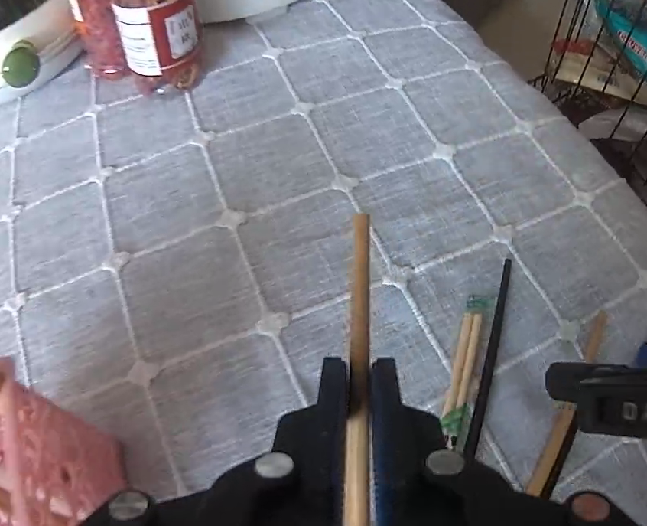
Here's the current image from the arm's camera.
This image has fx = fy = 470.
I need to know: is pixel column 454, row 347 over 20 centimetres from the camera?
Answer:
yes
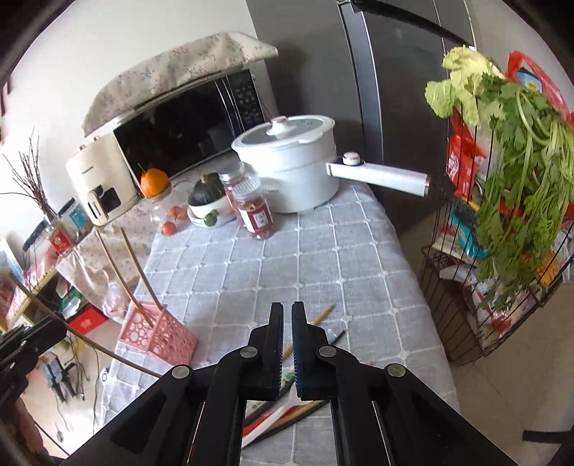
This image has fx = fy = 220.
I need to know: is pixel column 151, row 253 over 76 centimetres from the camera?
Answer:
no
